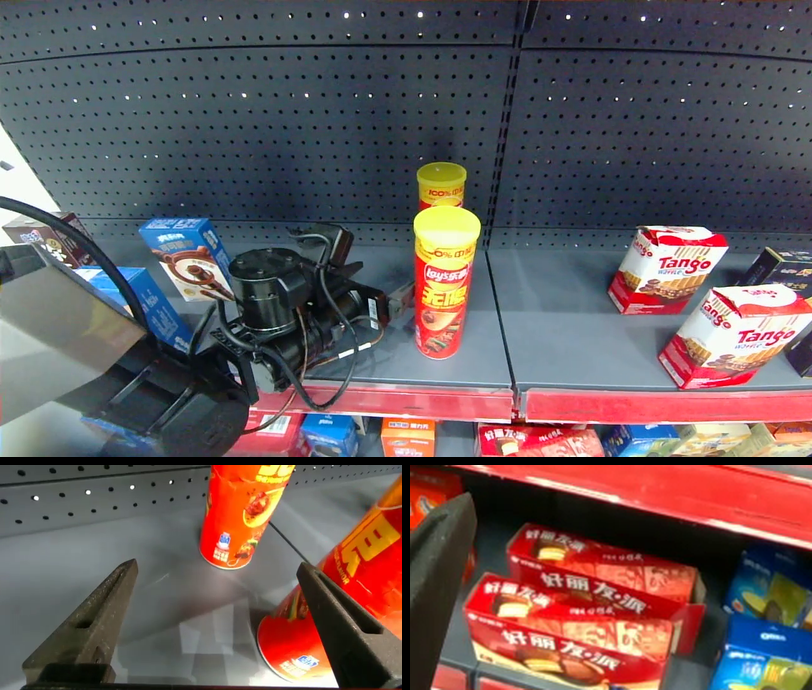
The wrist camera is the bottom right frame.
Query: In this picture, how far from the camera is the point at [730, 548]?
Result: 775 mm
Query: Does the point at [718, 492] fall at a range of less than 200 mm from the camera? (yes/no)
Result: no
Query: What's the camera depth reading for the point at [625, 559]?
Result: 608 mm
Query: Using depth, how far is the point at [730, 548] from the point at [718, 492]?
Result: 503 mm
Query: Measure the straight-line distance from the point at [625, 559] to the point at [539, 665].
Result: 166 mm
